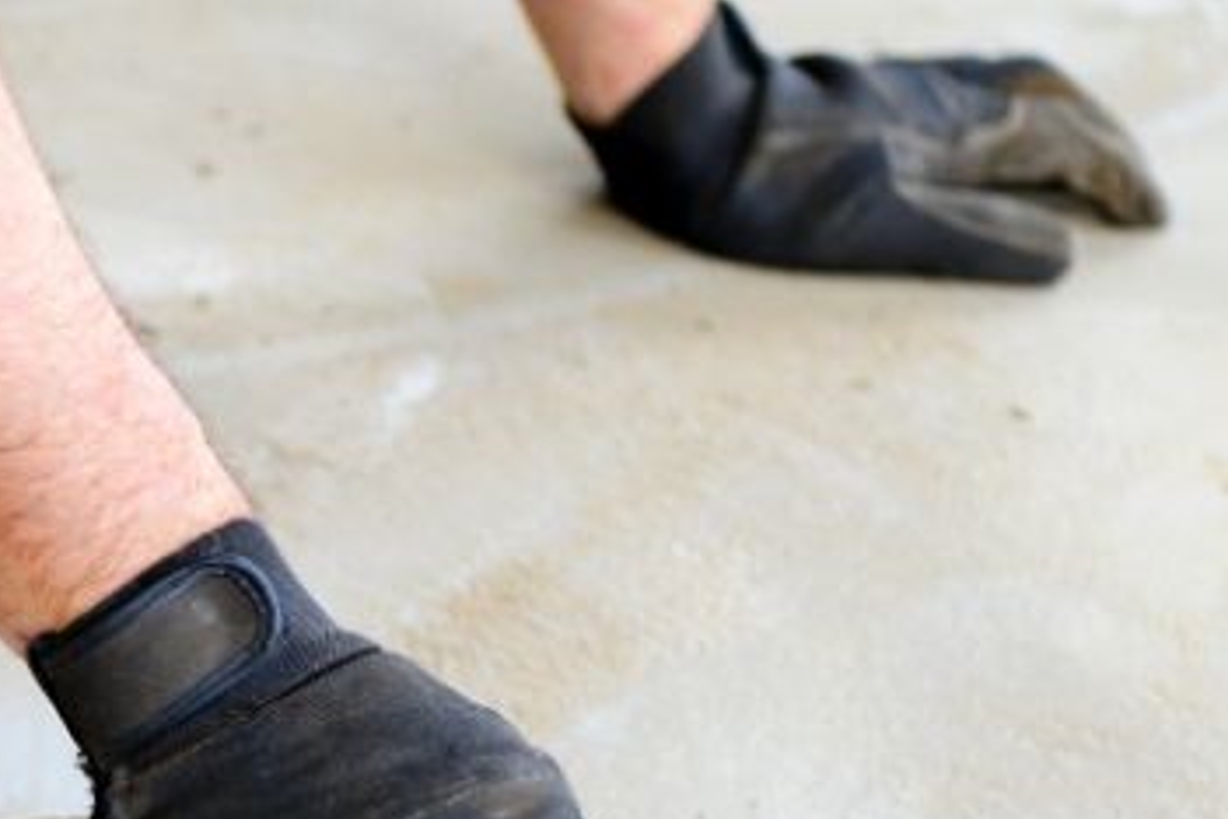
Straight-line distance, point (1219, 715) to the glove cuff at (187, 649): 0.5 m.
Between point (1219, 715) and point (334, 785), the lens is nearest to point (334, 785).
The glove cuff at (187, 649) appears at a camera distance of 1.3 m.
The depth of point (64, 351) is 1.3 m.
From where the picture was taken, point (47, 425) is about 1.3 m away.
